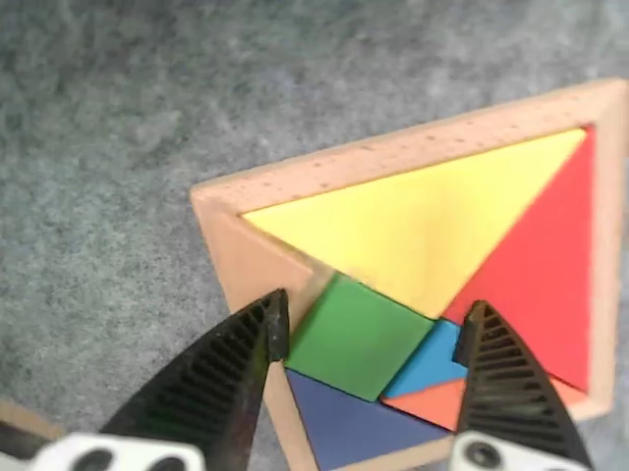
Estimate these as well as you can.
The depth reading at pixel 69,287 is 13.5 cm.
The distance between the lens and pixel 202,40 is 11.7 cm.
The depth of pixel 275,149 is 12.9 cm.
